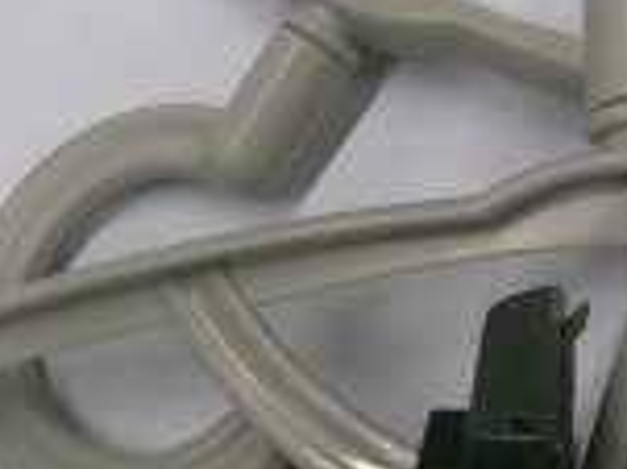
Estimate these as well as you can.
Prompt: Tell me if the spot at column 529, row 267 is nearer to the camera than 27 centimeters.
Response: yes

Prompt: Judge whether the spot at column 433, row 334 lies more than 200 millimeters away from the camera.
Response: no

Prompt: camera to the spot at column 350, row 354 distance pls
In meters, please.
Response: I'd estimate 0.125 meters.

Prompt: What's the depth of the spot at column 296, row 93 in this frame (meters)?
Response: 0.141 meters.

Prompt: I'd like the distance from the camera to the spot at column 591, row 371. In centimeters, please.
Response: Depth: 10.6 centimeters.

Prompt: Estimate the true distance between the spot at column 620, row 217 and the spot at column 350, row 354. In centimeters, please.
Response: Approximately 4.6 centimeters.

